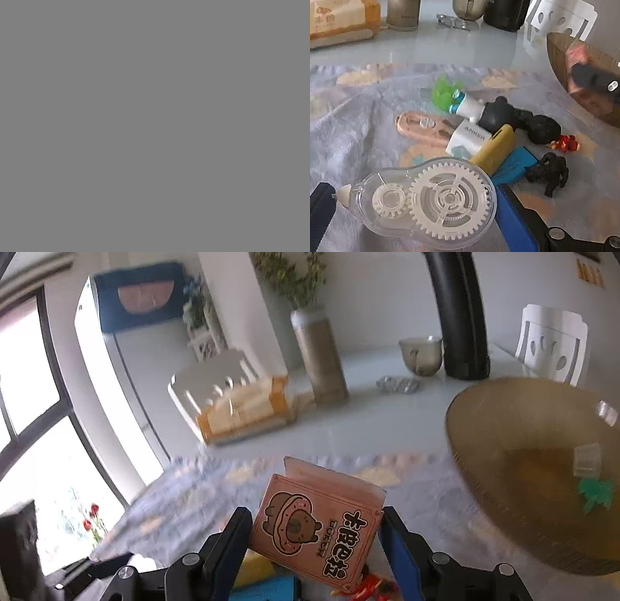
Question: Estimate the camera's range to the yellow bar at (496, 149). Tell me briefly.
Answer: About 0.18 m from the camera.

Question: Estimate depth: the spot at (344, 26). Tell me briefly.
Answer: Estimated at 0.31 m.

Question: How far away does the pink flat case at (422, 127) sit from the point where this was shot? Tell me briefly.
Answer: It's roughly 0.21 m from the lens.

Question: Relative to the white charger at (468, 138), how far back does the spot at (599, 137) sit? Tell me briefly.
Answer: Approximately 0.11 m.

